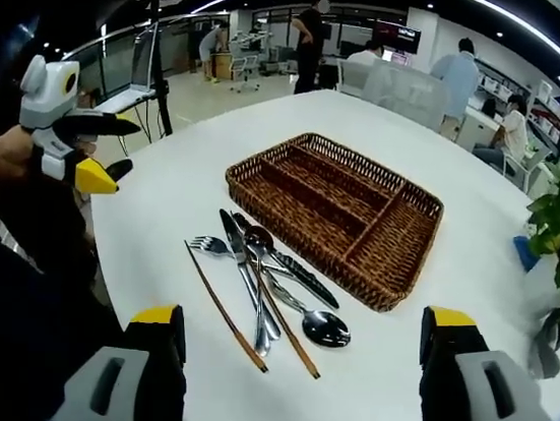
* **range to pixel 378,38 (metres):** 1.93
* **pixel 318,326 distance to camera (metres):** 0.22
* **pixel 365,66 camera distance (metres):** 1.53
